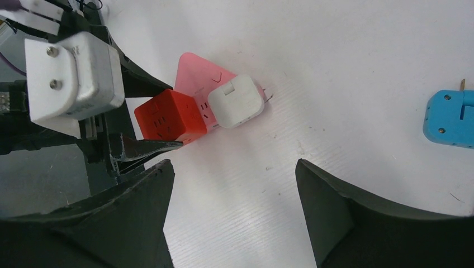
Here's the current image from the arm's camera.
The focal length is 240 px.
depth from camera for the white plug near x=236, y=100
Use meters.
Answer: Somewhere near 0.296 m.
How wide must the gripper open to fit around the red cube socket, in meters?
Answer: Approximately 0.074 m.
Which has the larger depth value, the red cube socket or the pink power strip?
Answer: The pink power strip is farther.
